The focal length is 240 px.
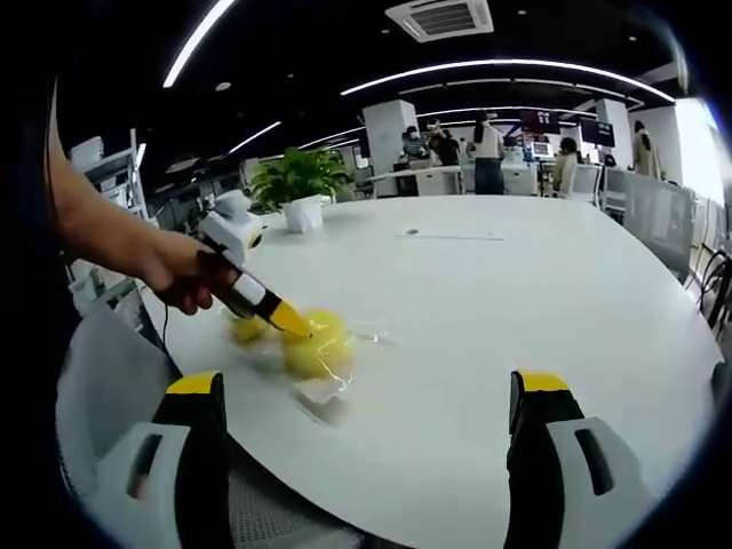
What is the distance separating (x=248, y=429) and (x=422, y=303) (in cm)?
27.5

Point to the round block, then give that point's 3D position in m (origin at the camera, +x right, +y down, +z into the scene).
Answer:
(313, 349), at (-0.056, 0.081, 0.237)

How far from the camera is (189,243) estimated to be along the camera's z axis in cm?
19.8

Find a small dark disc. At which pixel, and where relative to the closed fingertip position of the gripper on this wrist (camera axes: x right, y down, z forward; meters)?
(413, 231), offset (0.117, -0.167, 0.542)

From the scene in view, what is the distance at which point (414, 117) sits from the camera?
495.0cm

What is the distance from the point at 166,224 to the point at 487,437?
641.3cm

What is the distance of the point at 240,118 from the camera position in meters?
3.597

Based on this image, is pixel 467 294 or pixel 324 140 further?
pixel 324 140

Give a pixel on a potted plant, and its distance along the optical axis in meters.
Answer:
(299, 183), 0.788 meters

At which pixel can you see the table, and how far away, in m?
(515, 297), 0.300 m

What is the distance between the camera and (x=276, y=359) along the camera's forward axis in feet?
0.901

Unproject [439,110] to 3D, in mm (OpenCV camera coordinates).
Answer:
(1810, -4062, 4916)

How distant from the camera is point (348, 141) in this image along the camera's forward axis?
537.8cm

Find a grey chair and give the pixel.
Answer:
[104, 379]

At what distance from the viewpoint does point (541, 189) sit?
2.703m

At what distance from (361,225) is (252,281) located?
2.080 ft

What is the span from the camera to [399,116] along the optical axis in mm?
4585

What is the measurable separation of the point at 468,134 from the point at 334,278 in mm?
6410

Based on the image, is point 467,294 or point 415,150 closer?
point 467,294

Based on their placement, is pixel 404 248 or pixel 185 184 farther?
pixel 185 184

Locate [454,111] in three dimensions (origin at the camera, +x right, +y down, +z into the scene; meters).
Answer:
(2.205, -4.069, 4.878)

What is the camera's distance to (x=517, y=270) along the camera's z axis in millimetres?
367
